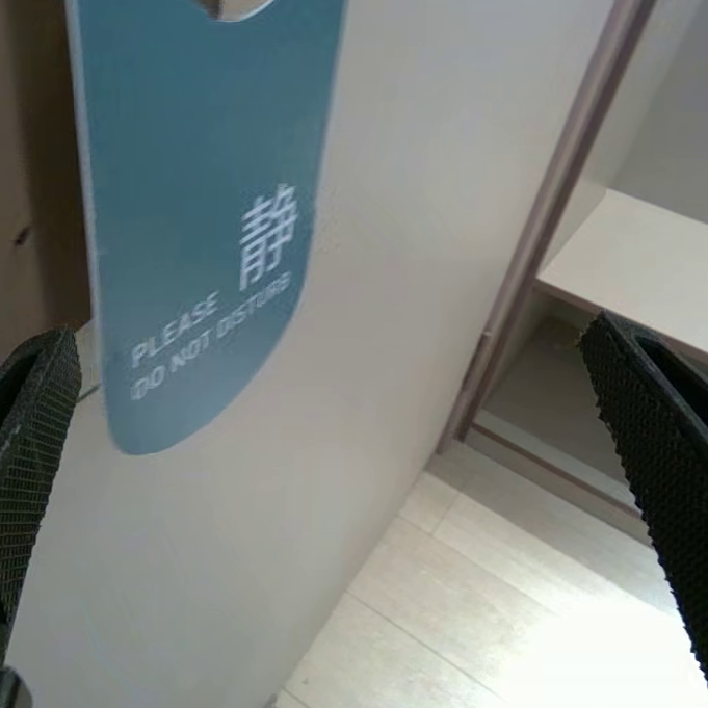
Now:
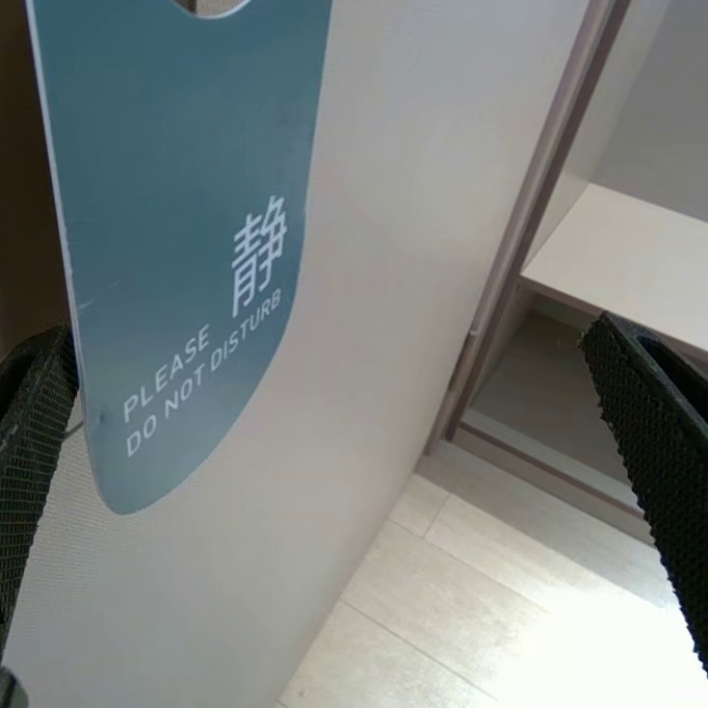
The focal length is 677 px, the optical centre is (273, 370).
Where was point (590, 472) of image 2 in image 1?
[598, 476]
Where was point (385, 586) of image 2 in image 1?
[392, 581]
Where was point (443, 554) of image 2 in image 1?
[451, 552]
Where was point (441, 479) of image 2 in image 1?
[451, 478]
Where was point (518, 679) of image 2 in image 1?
[520, 677]
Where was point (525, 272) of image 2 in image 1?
[541, 276]
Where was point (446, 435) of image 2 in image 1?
[458, 434]
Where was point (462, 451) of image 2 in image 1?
[473, 451]
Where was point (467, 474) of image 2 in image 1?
[477, 474]
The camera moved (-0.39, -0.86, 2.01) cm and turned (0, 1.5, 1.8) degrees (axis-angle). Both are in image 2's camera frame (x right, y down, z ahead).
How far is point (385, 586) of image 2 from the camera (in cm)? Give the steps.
Same point in image 1: (392, 581)
Lens distortion: small
Without the rotation = (392, 581) rotated by (0, -1.5, -1.8) degrees = (380, 577)
Disparity in y = 577 - 586 = -9 px, too small to triangulate
Depth ~ 105.6 cm
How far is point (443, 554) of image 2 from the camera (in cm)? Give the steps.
Same point in image 1: (451, 552)
Lens distortion: small
Without the rotation = (451, 552) rotated by (0, -1.5, -1.8) degrees = (438, 545)
Disparity in y = 545 - 554 = -9 px, too small to triangulate
Depth ~ 110.3 cm
